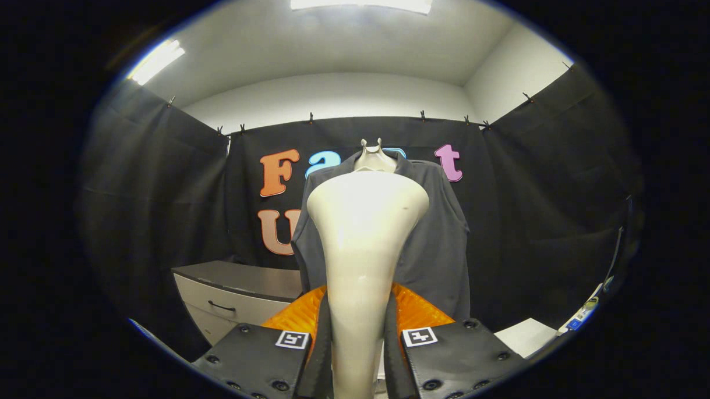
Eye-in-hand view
- direct distance the jacket at <434, 249>–the steamer at <361, 249>: 38.9 centimetres
- the jacket at <434, 249> distance from viewpoint: 42.9 centimetres
- depth of the spot at <304, 136>: 120.8 centimetres
- the steamer at <361, 249> camera distance: 10.9 centimetres
- 3D distance between the spot at <389, 334> and the spot at <485, 83>: 267.6 centimetres
- depth of the spot at <389, 334>: 6.5 centimetres
- the spot at <319, 72> camera distance: 183.0 centimetres
- spatial distance the spot at <319, 72> to the spot at <289, 310>: 260.1 centimetres
